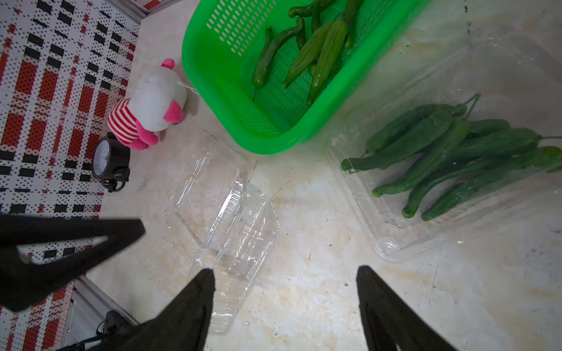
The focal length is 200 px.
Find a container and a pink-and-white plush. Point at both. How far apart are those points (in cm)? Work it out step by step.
Container: pixel (225, 212), depth ≈ 34.1 cm
Pink-and-white plush: pixel (141, 115), depth ≈ 38.2 cm
Difference in the image plane ≈ 24.4 cm
Depth difference = 38.2 − 34.1 = 4.1 cm
Straight-line distance = √(difference in the image plane² + depth difference²) = √(24.4² + 4.1²) = 24.7 cm
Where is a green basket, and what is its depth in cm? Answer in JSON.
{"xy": [279, 117], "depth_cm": 31.4}
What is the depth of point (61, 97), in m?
0.506
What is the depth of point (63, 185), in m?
0.519
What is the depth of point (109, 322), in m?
0.431
